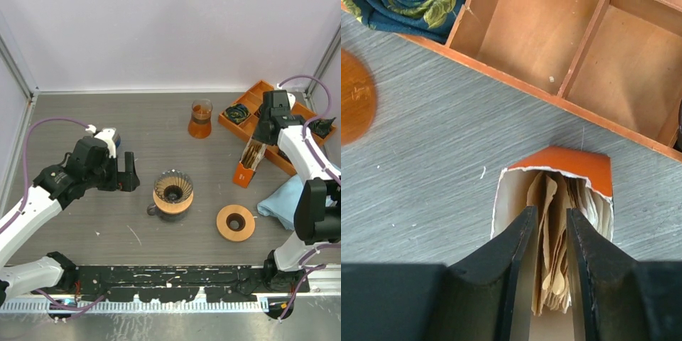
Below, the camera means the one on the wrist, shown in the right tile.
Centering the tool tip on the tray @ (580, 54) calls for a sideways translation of 2.0 cm right.
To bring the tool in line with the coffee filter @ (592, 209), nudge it right.
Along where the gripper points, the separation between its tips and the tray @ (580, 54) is 11.7 cm.
